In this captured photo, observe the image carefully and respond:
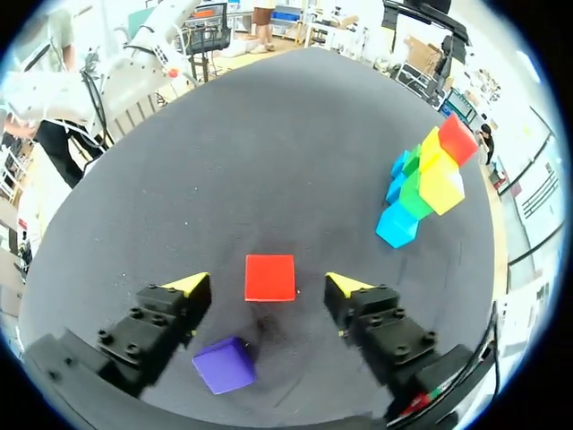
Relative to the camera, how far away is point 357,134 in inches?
9.15

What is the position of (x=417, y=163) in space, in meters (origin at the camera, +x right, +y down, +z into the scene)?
(0.144, -0.046, 0.147)

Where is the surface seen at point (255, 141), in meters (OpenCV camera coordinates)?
(-0.021, -0.076, 0.204)

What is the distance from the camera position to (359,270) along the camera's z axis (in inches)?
5.82

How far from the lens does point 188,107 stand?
22.9 cm

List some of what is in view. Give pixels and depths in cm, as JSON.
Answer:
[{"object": "small purple cube", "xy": [224, 364], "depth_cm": 8.2}]

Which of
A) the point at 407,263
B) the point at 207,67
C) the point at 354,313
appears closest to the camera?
the point at 354,313

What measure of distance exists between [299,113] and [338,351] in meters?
0.28

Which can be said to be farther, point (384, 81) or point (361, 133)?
point (384, 81)

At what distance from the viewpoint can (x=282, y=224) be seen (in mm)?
162

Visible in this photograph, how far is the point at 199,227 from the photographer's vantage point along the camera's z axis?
153 mm

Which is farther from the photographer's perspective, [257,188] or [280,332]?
[257,188]

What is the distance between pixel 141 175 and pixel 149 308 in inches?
6.51

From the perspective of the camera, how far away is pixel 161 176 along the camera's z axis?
0.564 feet

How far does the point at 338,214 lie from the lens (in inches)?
6.74

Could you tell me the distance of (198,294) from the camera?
0.09 meters

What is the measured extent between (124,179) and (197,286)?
170 millimetres

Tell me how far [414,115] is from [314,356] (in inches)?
19.36
